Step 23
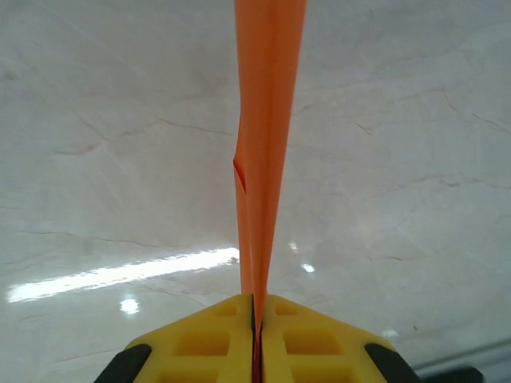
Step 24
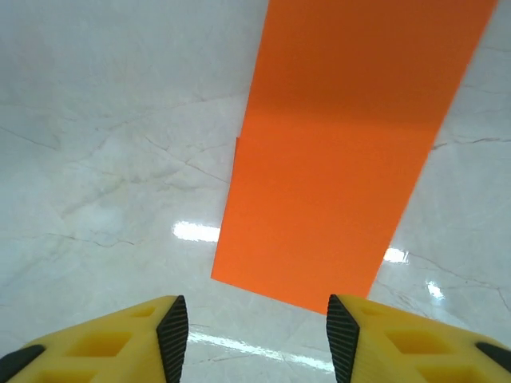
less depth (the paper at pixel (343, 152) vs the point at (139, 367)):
The point at (139, 367)
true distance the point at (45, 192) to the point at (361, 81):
225 mm
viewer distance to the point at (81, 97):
197 mm
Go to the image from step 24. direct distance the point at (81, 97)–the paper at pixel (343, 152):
165 mm
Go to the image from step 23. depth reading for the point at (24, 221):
190 mm
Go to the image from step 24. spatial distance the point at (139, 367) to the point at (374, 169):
147 mm
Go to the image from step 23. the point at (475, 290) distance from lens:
288 mm
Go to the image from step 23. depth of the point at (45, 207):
191 mm
